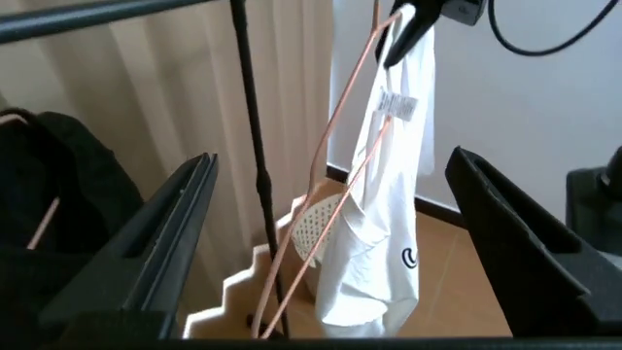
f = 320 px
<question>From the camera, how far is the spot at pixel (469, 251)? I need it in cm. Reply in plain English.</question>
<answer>The range from the camera to the spot at pixel (469, 251) is 143.4 cm.</answer>
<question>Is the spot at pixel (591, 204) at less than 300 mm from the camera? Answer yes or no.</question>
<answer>No</answer>
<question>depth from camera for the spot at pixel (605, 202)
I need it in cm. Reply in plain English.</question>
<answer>The distance from the camera to the spot at pixel (605, 202) is 50.8 cm.</answer>
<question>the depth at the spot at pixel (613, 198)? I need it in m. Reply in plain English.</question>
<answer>Looking through the camera, the spot at pixel (613, 198) is about 0.511 m away.</answer>
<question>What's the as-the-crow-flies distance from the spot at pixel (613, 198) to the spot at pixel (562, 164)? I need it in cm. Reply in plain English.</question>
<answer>The spot at pixel (613, 198) and the spot at pixel (562, 164) are 74.3 cm apart.</answer>
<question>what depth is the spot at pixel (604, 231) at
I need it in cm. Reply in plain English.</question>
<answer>Relative to the camera, the spot at pixel (604, 231) sits at a depth of 46.4 cm.</answer>
